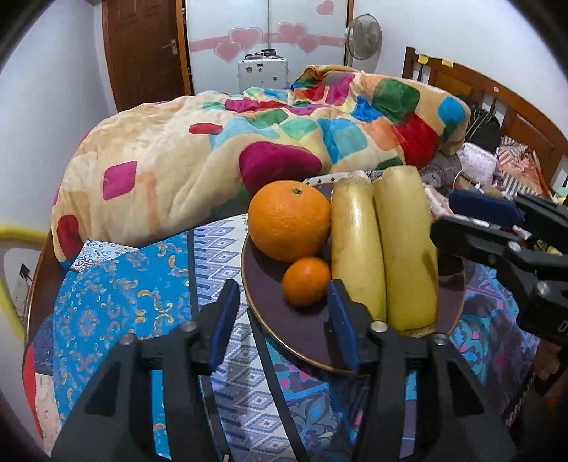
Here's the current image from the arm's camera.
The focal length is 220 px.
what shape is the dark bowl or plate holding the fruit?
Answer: round and shallow
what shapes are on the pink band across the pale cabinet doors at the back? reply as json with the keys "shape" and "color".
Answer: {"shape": "hearts", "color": "pink"}
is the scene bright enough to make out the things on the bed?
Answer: yes, it's well lit and the things on the bed are easy to see.
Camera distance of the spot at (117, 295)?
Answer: approximately 156mm
